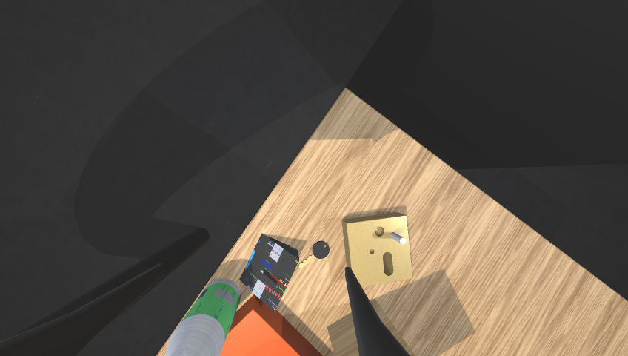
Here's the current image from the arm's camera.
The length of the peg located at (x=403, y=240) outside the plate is 30 mm.
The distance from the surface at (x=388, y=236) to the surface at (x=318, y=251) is 97 mm.
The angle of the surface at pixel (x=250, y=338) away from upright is 90°.
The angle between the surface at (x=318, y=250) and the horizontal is 0°.
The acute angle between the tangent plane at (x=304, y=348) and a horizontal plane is 90°.
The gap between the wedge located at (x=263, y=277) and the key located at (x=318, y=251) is 11 mm.
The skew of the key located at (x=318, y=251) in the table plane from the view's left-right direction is 27°.
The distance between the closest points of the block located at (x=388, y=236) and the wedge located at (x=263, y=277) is 66 mm.
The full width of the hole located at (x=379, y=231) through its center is 13 mm.
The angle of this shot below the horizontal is 84°.
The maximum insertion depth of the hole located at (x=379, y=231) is 8 mm.
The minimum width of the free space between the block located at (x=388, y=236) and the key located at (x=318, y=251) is 22 mm.
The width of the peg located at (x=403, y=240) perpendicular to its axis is 8 mm.
